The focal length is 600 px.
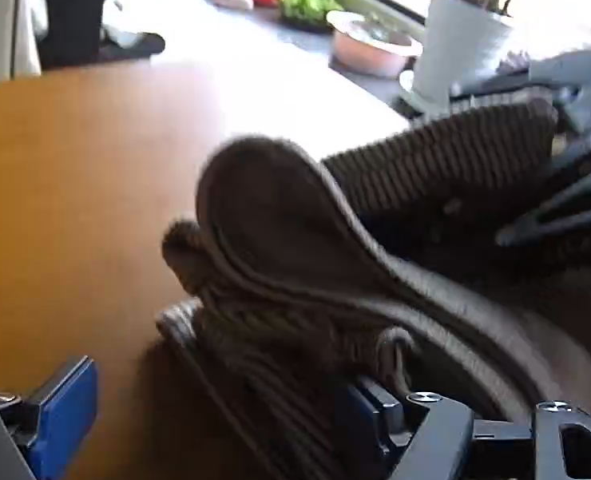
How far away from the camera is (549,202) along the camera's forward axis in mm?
193

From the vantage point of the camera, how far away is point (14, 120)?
1.104 feet

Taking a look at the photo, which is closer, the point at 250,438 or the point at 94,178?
the point at 250,438

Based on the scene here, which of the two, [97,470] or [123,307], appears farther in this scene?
[123,307]

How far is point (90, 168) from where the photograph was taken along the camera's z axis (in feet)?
1.046

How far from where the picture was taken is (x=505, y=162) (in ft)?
0.652

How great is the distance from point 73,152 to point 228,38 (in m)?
1.958

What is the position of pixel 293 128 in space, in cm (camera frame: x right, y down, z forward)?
(-0.1, -7.9, 42.2)

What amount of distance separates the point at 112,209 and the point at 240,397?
0.137 m

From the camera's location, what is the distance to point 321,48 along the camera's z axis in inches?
89.74

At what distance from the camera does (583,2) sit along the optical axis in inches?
70.80

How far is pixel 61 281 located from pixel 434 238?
0.157m

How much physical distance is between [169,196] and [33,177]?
2.96 inches

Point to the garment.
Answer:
(287, 257)

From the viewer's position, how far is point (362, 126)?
18.14 inches

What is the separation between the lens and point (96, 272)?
259 millimetres

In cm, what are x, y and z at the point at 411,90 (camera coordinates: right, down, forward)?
(40.6, -50.5, 198.5)

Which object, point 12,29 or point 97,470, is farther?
point 12,29
